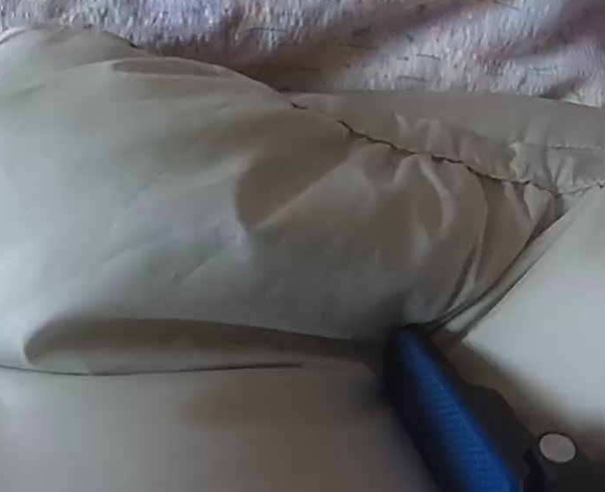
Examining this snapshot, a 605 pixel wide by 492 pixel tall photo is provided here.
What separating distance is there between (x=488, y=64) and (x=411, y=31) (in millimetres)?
25

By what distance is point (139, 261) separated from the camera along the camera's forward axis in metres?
0.087

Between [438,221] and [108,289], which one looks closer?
[108,289]

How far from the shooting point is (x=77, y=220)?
8.6 cm

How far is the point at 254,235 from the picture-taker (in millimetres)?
92

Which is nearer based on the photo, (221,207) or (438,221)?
(221,207)

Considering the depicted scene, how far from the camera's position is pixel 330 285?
0.339 feet

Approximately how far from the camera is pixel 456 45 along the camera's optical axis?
143 millimetres

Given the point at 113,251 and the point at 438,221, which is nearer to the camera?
the point at 113,251

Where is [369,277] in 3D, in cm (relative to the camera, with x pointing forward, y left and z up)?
(10.7, -1.4, -0.6)

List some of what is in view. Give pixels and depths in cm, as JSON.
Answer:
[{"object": "puffy beige coat", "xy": [166, 233], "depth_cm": 8.8}]

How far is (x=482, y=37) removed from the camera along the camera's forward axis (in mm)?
142

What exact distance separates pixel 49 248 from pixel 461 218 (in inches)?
3.33

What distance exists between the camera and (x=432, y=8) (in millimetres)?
138

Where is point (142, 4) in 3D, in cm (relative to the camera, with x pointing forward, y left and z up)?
(13.4, 4.2, 6.7)

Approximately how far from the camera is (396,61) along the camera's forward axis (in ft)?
0.483

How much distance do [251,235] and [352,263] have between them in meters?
0.023

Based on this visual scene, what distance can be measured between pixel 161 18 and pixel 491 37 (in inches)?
3.74
